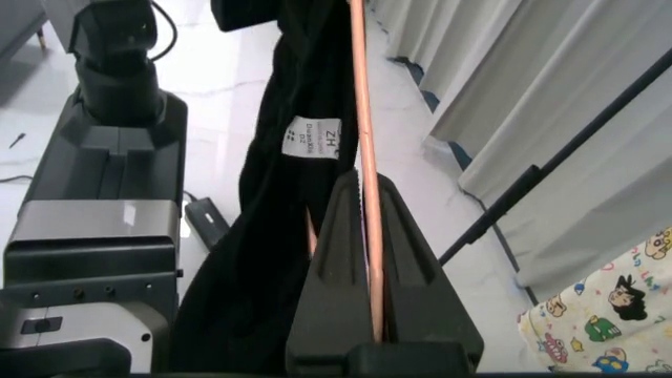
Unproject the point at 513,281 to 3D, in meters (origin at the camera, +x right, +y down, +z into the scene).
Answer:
(0.809, 0.418, 1.520)

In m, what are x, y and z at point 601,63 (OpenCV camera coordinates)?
(0.955, -0.451, 1.199)

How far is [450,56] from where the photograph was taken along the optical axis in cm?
204.7

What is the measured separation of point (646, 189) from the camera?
1.097 metres

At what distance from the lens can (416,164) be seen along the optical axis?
1.867 metres

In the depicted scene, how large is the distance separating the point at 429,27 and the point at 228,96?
138.3cm

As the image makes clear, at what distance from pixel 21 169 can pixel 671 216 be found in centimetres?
210.7

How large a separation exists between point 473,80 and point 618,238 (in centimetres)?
91.5

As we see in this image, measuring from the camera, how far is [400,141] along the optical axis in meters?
1.969

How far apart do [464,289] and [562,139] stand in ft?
2.398

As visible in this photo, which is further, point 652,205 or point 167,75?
point 167,75

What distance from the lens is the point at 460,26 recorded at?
189.5cm

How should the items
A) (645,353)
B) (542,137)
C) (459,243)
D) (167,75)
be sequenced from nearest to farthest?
(645,353)
(459,243)
(542,137)
(167,75)

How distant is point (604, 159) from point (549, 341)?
0.912 meters

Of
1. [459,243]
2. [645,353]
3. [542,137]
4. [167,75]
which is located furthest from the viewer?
[167,75]

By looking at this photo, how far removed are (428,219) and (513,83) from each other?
29.79 inches

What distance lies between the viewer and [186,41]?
1.971 metres

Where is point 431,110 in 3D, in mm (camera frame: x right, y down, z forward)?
(647, -527, 2277)

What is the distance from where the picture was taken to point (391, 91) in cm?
232.5

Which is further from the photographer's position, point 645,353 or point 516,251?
point 516,251

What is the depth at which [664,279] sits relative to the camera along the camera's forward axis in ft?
1.556

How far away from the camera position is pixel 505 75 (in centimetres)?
161.4

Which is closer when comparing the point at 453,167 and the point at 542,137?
the point at 542,137
